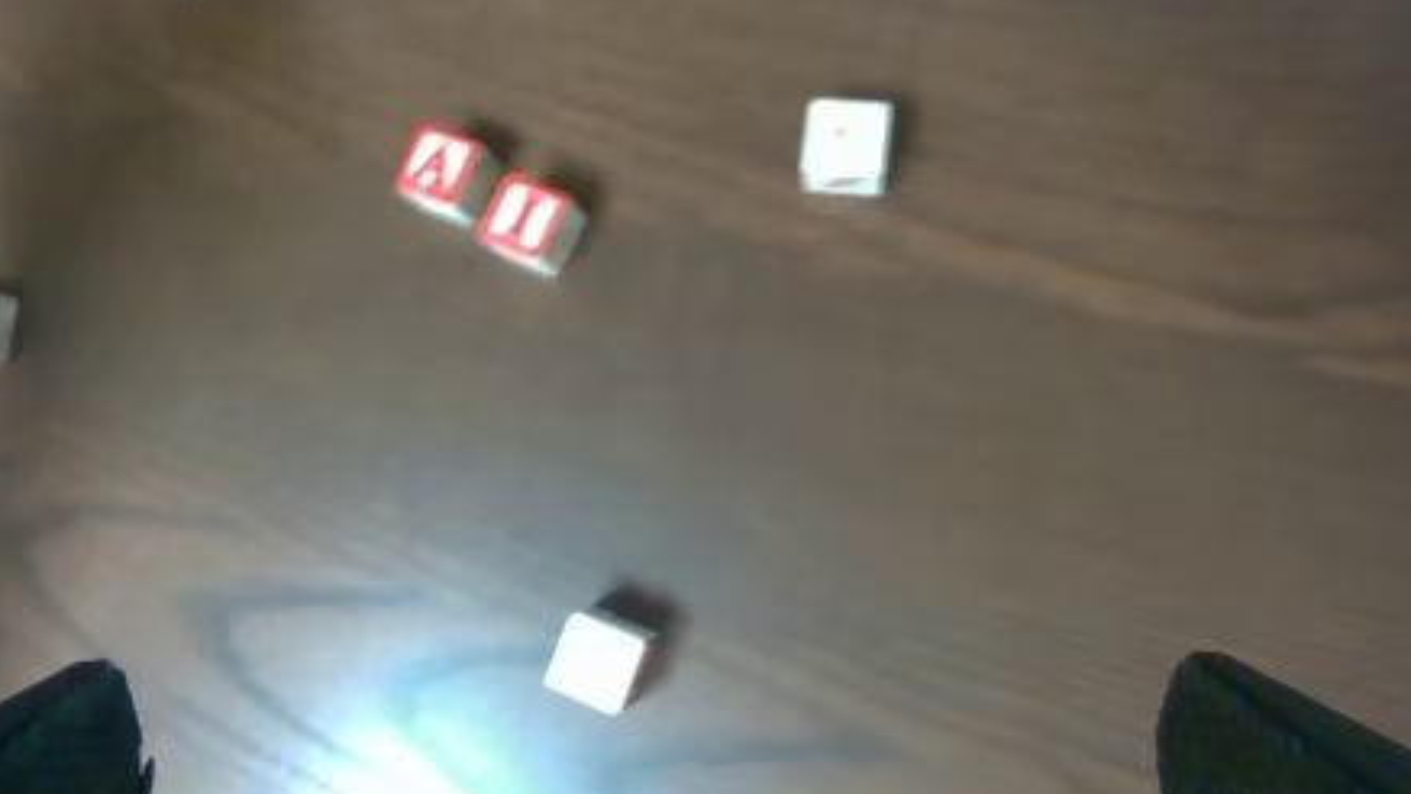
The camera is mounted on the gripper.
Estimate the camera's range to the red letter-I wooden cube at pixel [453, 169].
44.3 cm.
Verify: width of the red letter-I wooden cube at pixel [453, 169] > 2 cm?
Yep.
